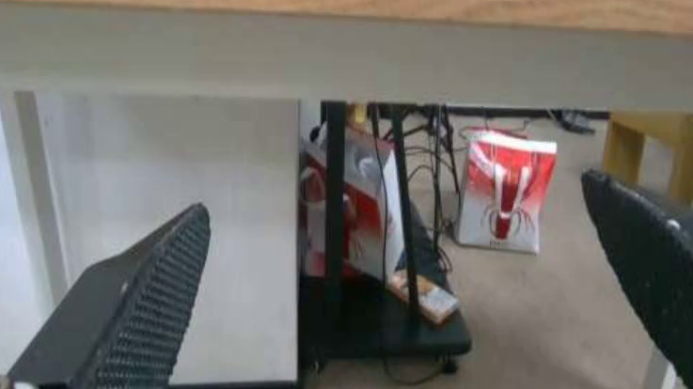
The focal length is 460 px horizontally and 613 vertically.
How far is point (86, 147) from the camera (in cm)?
82.2
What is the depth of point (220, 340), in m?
0.958
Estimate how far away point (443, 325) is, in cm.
114.7
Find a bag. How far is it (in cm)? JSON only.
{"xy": [510, 169], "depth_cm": 155.0}
